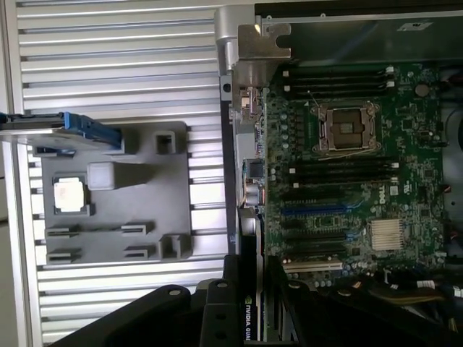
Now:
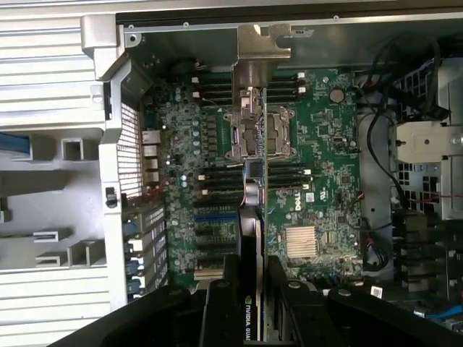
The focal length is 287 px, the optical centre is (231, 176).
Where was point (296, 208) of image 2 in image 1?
[381, 201]
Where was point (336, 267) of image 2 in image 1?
[419, 260]
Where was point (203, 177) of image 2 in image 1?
[294, 170]
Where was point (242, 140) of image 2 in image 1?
[330, 134]
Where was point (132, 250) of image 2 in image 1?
hidden
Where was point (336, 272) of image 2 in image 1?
[420, 264]
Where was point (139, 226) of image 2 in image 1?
hidden
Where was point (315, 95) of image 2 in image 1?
[400, 90]
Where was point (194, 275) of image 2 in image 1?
[282, 267]
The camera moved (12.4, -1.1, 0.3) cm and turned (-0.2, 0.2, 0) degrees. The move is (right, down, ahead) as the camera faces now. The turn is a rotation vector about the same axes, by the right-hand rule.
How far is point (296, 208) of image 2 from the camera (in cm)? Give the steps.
Match in image 1: (381, 201)
Lens distortion: small
Without the rotation = (381, 201) rotated by (0.2, -0.2, 0) degrees = (380, 200)
Parallax in x = 380 − 296 = 84 px
Pixels from centre = 380 − 231 = 149 px
Depth = (focal length × move right − pixels from centre × move ahead) ÷ parallax = (287 × 12.4 − 149 × 0.3) ÷ 84 = (3558.8 − 44.7) ÷ 84 = 3514.1 ÷ 84 = 41.8 cm
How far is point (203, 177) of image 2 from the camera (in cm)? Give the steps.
Match in image 1: (294, 170)
Lens distortion: small
Without the rotation = (294, 170) rotated by (0.2, -0.2, 0) degrees = (293, 169)
Parallax in x = 293 − 203 = 90 px
Pixels from centre = 293 − 231 = 62 px
Depth = (focal length × move right − pixels from centre × move ahead) ÷ parallax = (287 × 12.4 − 62 × 0.3) ÷ 90 = (3558.8 − 18.6) ÷ 90 = 3540.2 ÷ 90 = 39.3 cm
